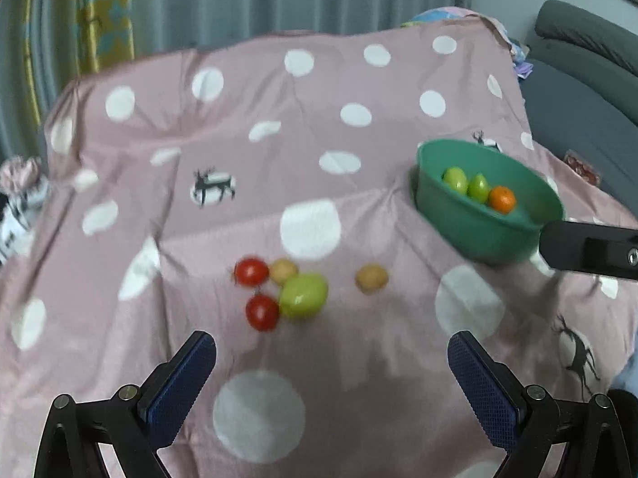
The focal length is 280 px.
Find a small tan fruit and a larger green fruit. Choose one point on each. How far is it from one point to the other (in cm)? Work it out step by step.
Small tan fruit: pixel (283, 270), depth ≈ 24.5 cm
Larger green fruit: pixel (303, 295), depth ≈ 21.8 cm
Offset across the image ≈ 2.8 cm
Depth offset = 24.5 - 21.8 = 2.7 cm
Total distance = √(offset across the image² + depth offset²) = √(2.8² + 2.7²) = 3.9 cm
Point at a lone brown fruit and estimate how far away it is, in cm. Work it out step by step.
Location: (371, 278)
Edge pixels: (356, 285), (386, 270)
Apparent size = √((386 - 356)² + (285 - 270)²) = 34 px
Actual size ≈ 3.0 cm
Depth = focal length × actual size / apparent size = 280 × 3.0 / 34 = 24.7 cm
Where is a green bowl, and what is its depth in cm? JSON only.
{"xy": [480, 232], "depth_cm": 24.9}
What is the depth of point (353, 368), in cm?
20.2
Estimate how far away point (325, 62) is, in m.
0.525
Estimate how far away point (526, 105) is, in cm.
60.2
